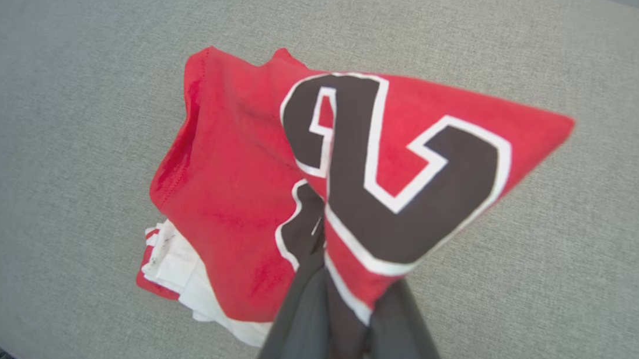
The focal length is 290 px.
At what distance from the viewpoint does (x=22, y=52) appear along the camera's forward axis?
0.304 metres

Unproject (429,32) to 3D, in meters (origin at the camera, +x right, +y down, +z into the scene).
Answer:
(0.098, -0.132, 0.253)

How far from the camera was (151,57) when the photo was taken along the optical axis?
0.273 m

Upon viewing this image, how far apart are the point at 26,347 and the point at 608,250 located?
1.455 ft

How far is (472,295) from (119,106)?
0.319 m

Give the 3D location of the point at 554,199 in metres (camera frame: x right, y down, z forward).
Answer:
(0.168, 0.014, 0.191)

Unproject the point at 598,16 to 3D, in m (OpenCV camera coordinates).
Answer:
(0.271, -0.160, 0.252)

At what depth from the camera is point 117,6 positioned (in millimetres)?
306

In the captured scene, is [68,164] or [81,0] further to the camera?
[81,0]

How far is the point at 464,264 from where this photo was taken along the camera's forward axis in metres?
0.185

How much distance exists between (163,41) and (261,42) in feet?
0.319

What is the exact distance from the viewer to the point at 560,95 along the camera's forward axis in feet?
0.719

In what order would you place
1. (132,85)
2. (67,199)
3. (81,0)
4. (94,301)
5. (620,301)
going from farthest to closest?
(81,0)
(132,85)
(67,199)
(94,301)
(620,301)

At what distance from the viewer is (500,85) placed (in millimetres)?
226

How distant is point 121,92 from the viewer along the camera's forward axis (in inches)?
10.38

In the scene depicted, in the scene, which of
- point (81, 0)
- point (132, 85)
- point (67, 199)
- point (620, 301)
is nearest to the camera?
point (620, 301)

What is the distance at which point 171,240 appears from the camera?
0.183m

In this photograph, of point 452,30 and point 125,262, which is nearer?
point 125,262

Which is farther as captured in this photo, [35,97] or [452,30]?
[35,97]

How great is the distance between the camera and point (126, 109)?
257mm

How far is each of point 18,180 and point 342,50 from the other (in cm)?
30.8

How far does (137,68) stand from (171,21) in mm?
60

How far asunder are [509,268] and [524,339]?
0.044 meters
